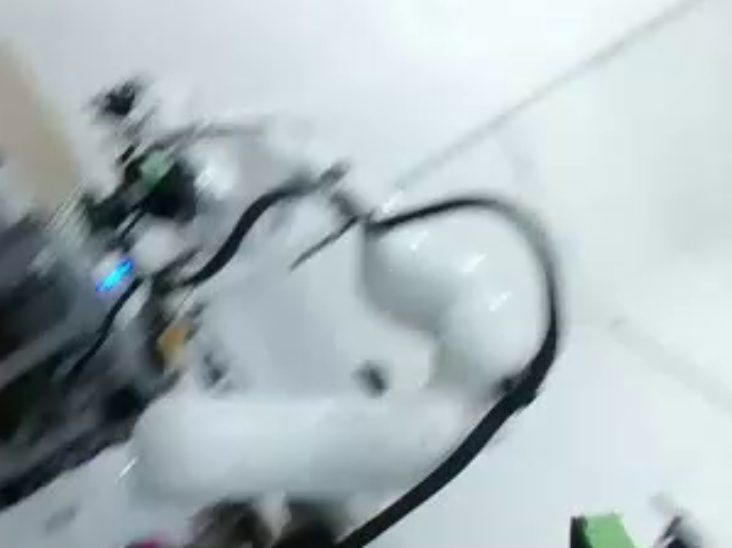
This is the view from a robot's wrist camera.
Question: In terms of distance from the camera, by what margin does point (654,307) exceed point (515,507) in metres? Number only.
Answer: 0.76

